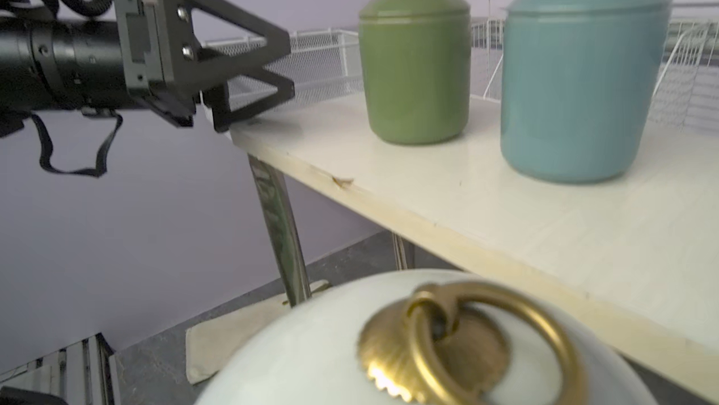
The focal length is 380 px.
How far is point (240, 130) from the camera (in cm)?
32.2
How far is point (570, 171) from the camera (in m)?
0.194
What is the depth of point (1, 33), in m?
0.223
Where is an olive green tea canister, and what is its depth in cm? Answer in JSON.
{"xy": [415, 21], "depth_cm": 22.4}
